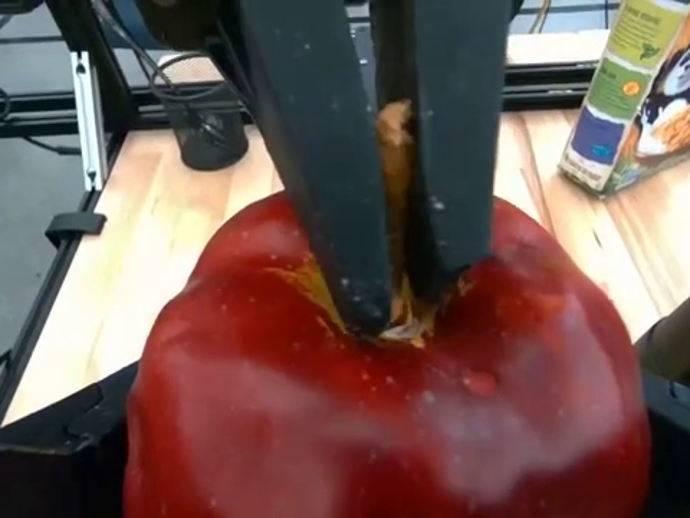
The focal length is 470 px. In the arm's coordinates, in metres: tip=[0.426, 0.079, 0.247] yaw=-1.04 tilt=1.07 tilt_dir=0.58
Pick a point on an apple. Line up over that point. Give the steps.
Apple: at (391, 389)
Where the gripper would land: (372, 341)
Gap right in the picture: about 0.000 m
Gap up in the picture: about -0.033 m
Picture right, in the arm's axes = (cos(yaw), sin(yaw)) = (cos(-1.04), sin(-1.04)) = (0.506, -0.862)
Picture up, in the arm's axes = (-sin(yaw), cos(yaw)) = (0.862, 0.506)
Move = gap right * picture right + gap up * picture up = 0.000 * (0.506, -0.862) + (-0.033) * (0.862, 0.506) = (-0.028, -0.017) m
Goal = tip + move = (0.426, 0.079) + (-0.028, -0.017) = (0.398, 0.062) m
Length of the move = sqrt((-0.028)^2 + (-0.017)^2) = 0.033 m
Lined up already (within 0.02 m)? 0.033 >= 0.02, so no
